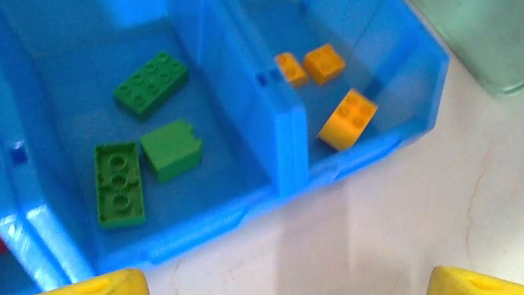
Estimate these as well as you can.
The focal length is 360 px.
Input: If the green lego at (173, 149) and the yellow brick at (345, 127) swapped places, which way would the green lego at (173, 149) have to move across the image, right or left?
Output: right
Input: If an object at the centre and the green lego at (173, 149) were listed from right to left, would the green lego at (173, 149) be listed after or before the centre object?
Output: after
Input: Is the yellow brick at (345, 127) lost if only the right half of the frame is kept?
Output: no
Input: If one arm comes in from the left edge of the photo and another from the right, which arm is farther from the green brick at (118, 174), left or right?
Output: right
Input: If the photo were read like a map with north at the top, which of the yellow brick at (345, 127) or the green brick at (118, 174) would be further north?
Output: the yellow brick
